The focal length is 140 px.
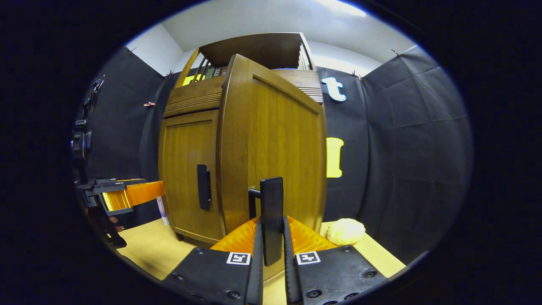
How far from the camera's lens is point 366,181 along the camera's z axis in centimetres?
90.5

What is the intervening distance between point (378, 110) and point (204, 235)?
1386mm

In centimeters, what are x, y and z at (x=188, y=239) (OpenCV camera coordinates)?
(-38.9, 44.4, 42.3)

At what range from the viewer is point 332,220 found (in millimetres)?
930

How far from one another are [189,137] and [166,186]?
0.741ft

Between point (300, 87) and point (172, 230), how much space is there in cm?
77.7

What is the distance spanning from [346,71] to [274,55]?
0.861 metres

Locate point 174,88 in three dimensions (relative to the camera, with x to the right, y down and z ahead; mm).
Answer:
(-427, -336, 407)

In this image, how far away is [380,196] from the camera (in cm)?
72.9

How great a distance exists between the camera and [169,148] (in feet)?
1.237

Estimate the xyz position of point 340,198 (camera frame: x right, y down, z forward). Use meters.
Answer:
(0.536, 0.374, 0.920)

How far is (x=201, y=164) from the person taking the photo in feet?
1.085

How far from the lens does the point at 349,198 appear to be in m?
0.917

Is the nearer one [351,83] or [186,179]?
[186,179]

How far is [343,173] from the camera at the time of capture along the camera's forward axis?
0.914 meters

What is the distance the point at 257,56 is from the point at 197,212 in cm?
96.4

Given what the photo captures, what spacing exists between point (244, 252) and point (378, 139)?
114.9cm

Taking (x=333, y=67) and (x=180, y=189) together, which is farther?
(x=333, y=67)

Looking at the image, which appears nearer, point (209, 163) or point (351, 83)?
point (209, 163)

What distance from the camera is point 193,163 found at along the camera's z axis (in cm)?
36.8

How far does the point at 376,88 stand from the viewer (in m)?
0.752
